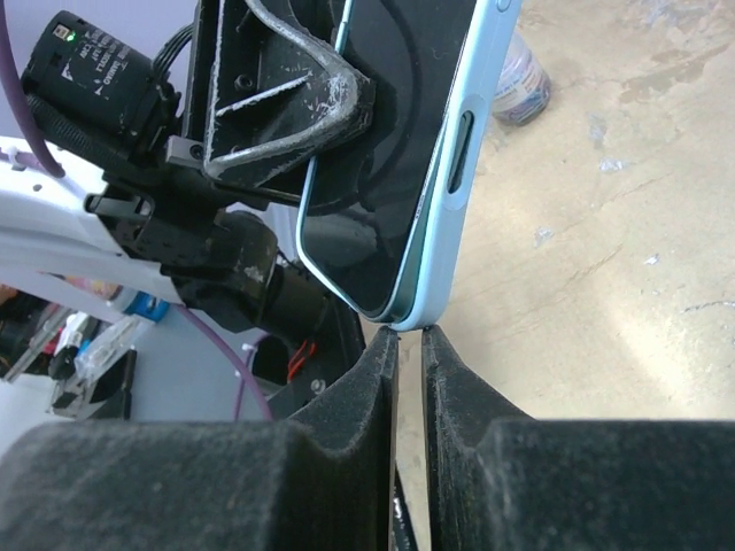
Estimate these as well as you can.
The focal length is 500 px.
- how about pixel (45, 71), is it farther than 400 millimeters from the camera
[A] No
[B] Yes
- A
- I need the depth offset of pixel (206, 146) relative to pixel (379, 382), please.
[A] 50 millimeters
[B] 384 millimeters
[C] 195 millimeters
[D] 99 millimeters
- D
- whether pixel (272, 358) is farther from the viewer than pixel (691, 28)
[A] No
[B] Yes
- B
